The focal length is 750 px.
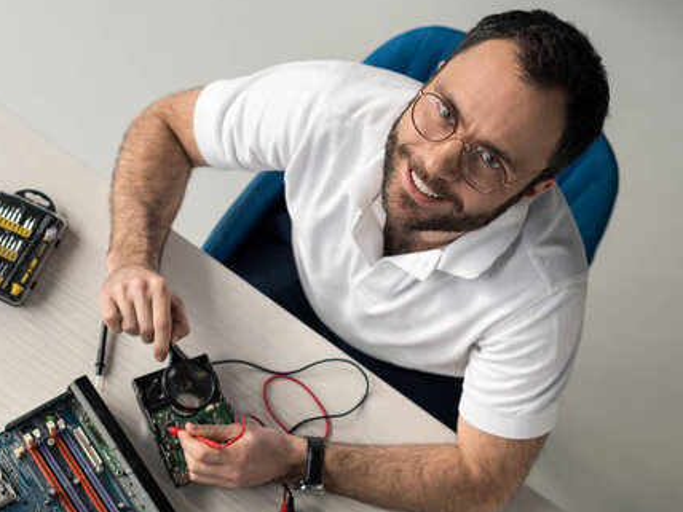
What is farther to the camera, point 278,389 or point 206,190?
point 206,190

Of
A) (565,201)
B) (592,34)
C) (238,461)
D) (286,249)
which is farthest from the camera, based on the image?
(592,34)

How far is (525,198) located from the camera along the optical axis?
122cm

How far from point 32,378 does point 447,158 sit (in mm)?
748

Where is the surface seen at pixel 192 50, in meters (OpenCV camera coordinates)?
(-0.51, -0.71, 2.61)

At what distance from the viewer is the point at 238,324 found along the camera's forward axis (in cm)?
131

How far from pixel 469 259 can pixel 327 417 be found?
0.36m

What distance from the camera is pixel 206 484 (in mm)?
1172

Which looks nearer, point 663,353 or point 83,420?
point 83,420

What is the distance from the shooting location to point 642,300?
7.86 feet

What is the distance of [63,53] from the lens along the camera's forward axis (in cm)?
256

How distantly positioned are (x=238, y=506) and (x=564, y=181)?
2.73 ft

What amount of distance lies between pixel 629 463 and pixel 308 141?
1472 mm

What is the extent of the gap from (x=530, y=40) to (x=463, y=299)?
1.46ft

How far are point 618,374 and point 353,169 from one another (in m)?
1.37

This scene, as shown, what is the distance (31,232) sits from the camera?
129 centimetres

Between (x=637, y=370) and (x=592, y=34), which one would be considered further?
(x=592, y=34)

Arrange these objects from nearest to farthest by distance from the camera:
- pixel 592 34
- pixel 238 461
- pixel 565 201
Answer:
pixel 238 461 → pixel 565 201 → pixel 592 34

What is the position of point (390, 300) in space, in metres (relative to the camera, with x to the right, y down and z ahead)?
(0.09, 0.08, 1.37)

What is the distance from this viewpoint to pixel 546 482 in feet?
6.96

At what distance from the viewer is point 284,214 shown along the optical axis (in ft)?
5.33

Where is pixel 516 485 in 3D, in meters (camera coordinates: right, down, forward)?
(0.29, 0.38, 1.20)

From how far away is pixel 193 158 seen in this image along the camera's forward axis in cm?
151
